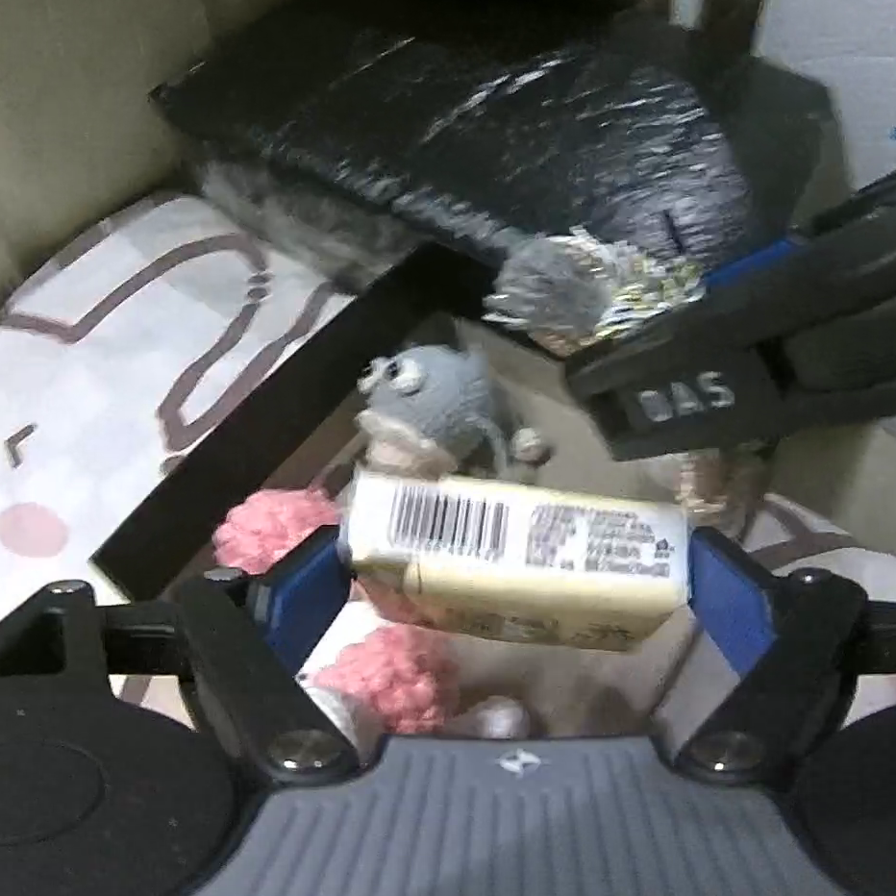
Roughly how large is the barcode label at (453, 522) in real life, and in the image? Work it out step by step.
Physical size ≈ 2.3 cm
Opposite edges: (393, 514), (507, 531)
Size in pixels = √((507 - 393)² + (531 - 514)²) = 115 px
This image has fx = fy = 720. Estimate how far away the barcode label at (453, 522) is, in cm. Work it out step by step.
Distance = focal length × physical size / size in pixels = 720 × 2.3 / 115 = 14.4 cm
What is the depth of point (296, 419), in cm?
28.1
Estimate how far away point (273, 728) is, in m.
0.064
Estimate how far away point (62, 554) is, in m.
0.272
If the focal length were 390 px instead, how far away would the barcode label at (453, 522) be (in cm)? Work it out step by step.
Distance = focal length × physical size / size in pixels = 390 × 2.3 / 115 = 7.8 cm
